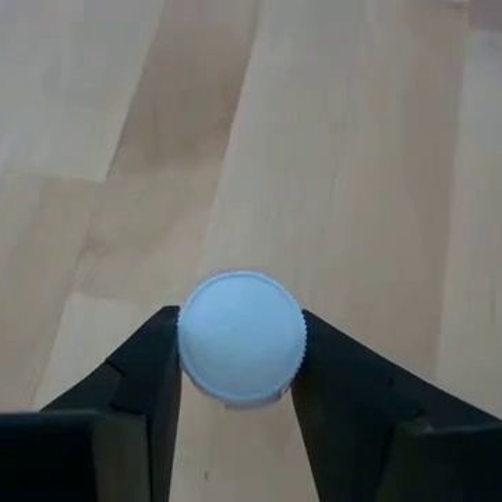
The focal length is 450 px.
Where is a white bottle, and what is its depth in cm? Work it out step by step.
Position in the image: (240, 336)
Opposite edges: (241, 271), (241, 406)
Size in pixels = 406 - 271 = 135 px
Actual size ≈ 2.9 cm
Distance = focal length × actual size / size in pixels = 450 × 2.9 / 135 = 9.7 cm
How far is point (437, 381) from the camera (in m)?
0.16
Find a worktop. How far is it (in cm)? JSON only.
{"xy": [0, 209], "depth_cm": 19.4}
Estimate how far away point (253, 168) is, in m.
0.19
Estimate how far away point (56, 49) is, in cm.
21.8
